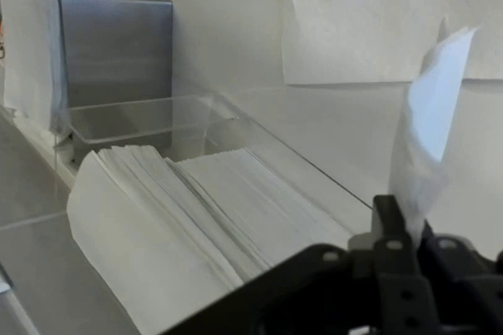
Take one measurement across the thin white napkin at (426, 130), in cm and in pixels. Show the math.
True size ≈ 1.8 cm
Endpoints: (398, 125), (449, 135)
Apparent size = √((449 − 398)² + (135 − 125)²) = 52 px
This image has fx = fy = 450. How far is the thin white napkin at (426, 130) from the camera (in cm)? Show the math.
Depth = focal length × true size / apparent size = 450 × 1.8 / 52 = 15.6 cm
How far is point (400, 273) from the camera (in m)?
0.109
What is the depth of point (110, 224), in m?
0.317
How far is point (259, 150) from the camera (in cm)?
44.1
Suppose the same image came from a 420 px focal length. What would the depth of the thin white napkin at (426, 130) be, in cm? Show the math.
Depth = focal length × true size / apparent size = 420 × 1.8 / 52 = 14.5 cm
